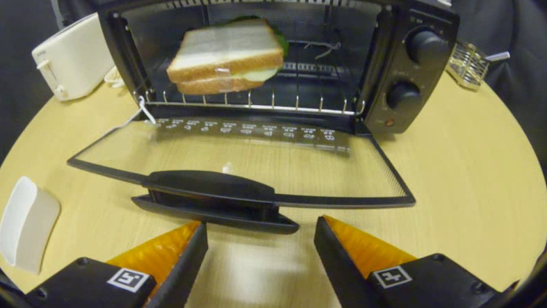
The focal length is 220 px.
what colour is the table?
the table is a pale yellow wood colour.

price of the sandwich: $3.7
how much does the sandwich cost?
$3.7

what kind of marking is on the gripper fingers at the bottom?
black and white square tags

Let me know the depth of the toaster oven at (409, 63). (in cm) Format: JSON
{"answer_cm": 16.7}

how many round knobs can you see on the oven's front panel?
two knobs

